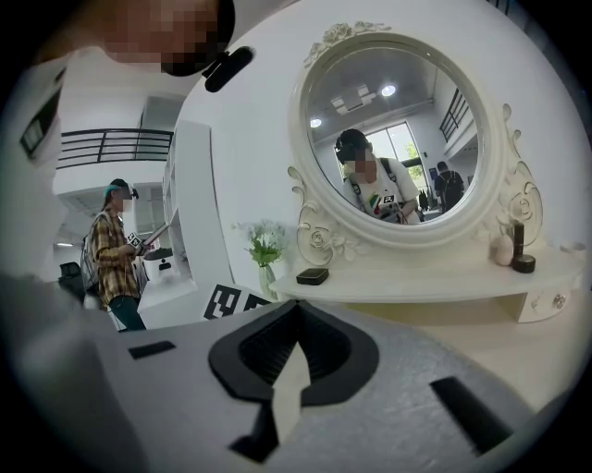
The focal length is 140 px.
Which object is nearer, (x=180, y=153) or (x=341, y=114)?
(x=341, y=114)

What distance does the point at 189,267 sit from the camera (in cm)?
112.0

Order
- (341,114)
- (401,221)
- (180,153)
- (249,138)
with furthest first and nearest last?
1. (180,153)
2. (249,138)
3. (341,114)
4. (401,221)

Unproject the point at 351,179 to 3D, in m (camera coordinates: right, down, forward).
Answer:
(0.137, -0.131, 0.325)

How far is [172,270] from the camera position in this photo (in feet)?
4.728

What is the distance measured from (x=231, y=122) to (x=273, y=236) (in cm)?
73.8

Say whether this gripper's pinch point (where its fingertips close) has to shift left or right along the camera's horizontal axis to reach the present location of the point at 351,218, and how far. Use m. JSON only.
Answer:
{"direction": "right", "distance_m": 0.135}

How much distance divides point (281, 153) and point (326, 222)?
28.3 centimetres

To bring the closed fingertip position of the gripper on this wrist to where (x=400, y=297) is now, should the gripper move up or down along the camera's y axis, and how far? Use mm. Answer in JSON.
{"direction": "down", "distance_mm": 58}

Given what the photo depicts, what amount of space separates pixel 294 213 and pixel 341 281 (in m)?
0.246

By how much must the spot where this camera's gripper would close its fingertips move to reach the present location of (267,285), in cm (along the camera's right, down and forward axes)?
(-9.1, 12.5, 33.3)

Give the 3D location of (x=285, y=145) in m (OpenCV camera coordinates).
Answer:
(-0.041, -0.288, 0.422)

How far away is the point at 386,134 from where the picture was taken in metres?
0.257

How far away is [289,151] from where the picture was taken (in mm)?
416

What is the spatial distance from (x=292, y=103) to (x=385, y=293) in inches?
21.90

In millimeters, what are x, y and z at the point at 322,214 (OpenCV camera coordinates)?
(68, -46, 373)

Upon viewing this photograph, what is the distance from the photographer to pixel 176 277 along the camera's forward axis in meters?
1.033

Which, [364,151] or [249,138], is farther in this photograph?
[249,138]

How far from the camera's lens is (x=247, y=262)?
708 mm

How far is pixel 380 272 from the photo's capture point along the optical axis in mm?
304

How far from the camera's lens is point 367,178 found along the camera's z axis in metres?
0.303

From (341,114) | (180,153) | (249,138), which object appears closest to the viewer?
(341,114)

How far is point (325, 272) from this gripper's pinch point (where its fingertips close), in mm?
248

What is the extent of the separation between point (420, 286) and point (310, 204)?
32.1cm

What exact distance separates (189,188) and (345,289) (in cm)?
96.7

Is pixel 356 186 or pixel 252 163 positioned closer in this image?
pixel 356 186

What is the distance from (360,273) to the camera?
0.323m
